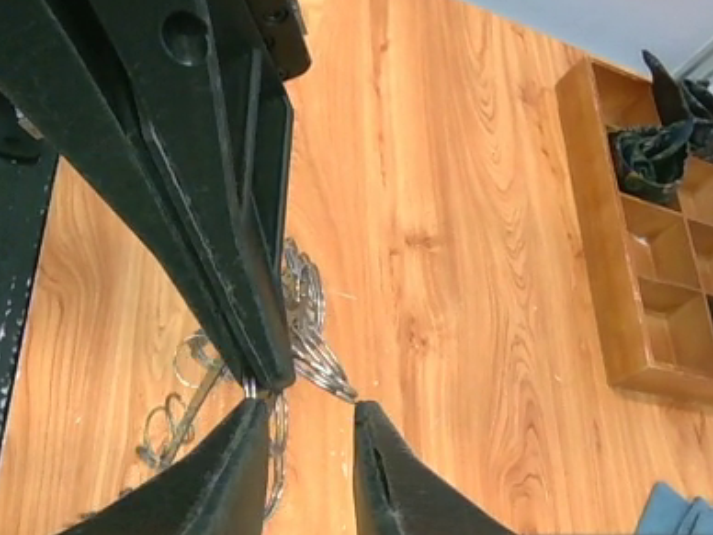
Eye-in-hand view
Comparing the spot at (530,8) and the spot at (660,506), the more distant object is the spot at (530,8).
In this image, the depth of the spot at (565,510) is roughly 53.3 centimetres.
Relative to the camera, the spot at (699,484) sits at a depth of 60.9 centimetres.
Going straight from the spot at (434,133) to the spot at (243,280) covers 53.9 centimetres.
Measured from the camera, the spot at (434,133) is 66.8 centimetres away.
